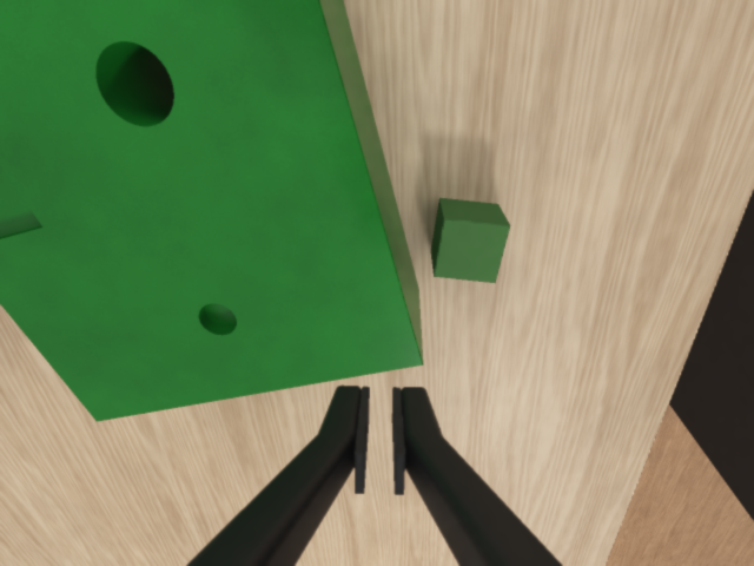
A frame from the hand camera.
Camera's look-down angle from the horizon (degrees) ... 60
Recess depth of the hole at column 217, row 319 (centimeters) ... 0.7
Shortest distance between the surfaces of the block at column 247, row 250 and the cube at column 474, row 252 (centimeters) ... 1.2
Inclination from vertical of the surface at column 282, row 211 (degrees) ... 90
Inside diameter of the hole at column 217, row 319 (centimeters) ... 1.8
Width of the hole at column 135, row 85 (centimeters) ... 2.7
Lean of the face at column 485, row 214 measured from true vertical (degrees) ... 0
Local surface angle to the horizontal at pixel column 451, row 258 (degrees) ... 0
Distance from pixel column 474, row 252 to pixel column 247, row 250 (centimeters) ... 11.1
